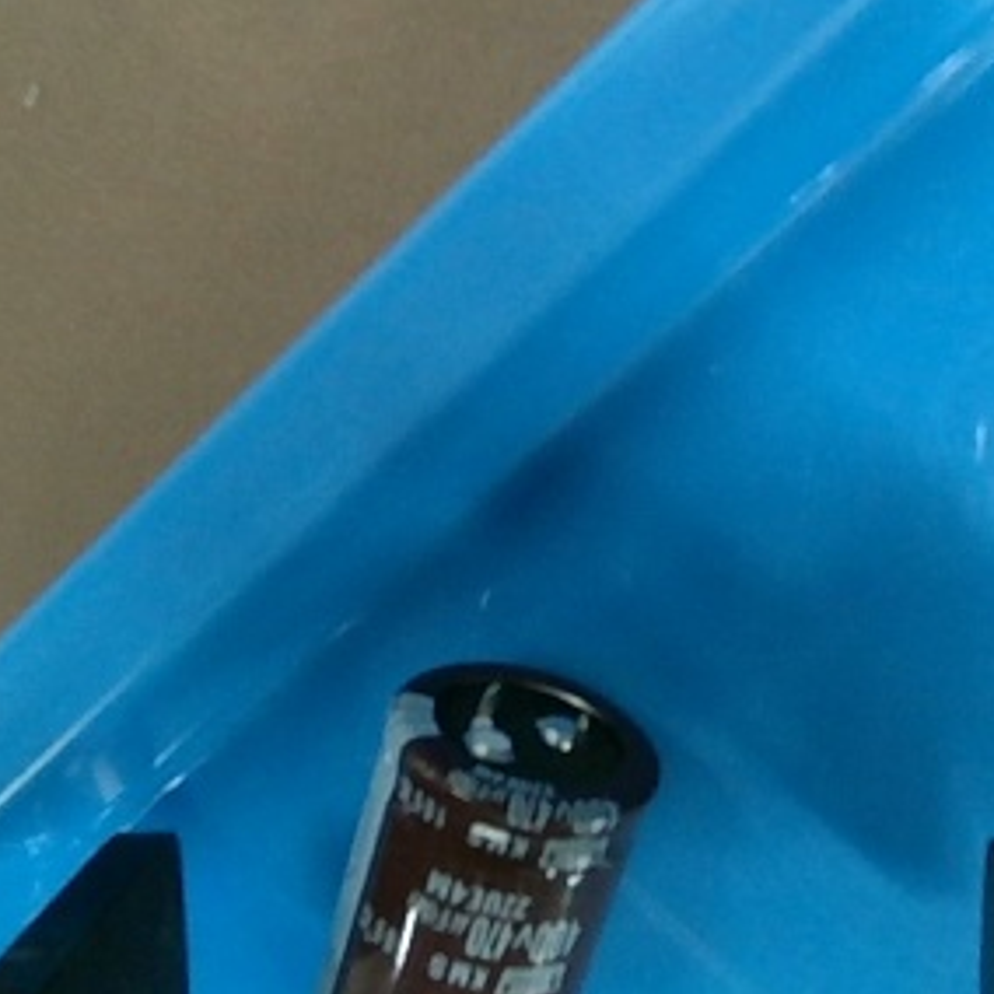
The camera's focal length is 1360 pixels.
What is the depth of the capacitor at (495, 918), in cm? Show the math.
True size: about 2.7 cm
Edges: (349, 879), (592, 945)
Size in pixels = sqrt((592 - 349)^2 + (945 - 879)^2) = 252 px
Distance = focal length * true size / size in pixels = 1360 * 2.7 / 252 = 14.6 cm
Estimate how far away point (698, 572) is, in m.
0.16
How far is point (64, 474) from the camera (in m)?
0.17
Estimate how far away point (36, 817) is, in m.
0.15
